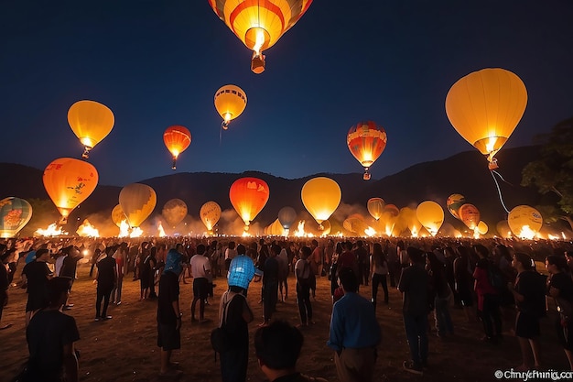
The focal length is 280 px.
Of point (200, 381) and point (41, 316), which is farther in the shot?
point (200, 381)

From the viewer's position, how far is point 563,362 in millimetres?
5137

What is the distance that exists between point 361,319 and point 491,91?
13489 mm

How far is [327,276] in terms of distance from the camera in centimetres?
1561

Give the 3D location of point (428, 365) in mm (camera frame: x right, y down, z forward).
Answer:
(2558, 3125, 5074)

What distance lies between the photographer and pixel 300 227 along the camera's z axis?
55.4 meters

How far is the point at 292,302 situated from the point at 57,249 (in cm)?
1753

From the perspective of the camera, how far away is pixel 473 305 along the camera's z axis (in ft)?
26.1

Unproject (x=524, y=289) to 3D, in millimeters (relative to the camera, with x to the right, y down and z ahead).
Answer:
(3746, 1559, 4453)

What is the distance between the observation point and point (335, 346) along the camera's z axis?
302cm

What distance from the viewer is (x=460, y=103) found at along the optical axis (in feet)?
42.8

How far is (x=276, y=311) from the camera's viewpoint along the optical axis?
853 cm

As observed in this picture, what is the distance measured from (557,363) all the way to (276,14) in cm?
1204

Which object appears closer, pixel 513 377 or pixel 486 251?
pixel 513 377

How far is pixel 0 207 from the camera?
81.0 ft

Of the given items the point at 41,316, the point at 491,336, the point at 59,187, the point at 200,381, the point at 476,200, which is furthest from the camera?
the point at 476,200

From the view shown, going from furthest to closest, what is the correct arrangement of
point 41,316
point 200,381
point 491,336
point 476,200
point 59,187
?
1. point 476,200
2. point 59,187
3. point 491,336
4. point 200,381
5. point 41,316

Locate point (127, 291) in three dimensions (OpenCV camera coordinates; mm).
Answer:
(-6525, 4137, 11602)

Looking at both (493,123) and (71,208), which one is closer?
(493,123)

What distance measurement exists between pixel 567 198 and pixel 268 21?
107 feet

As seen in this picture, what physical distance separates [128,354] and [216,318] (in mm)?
2542

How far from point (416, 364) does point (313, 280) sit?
4215mm

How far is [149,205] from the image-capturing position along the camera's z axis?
97.5 ft
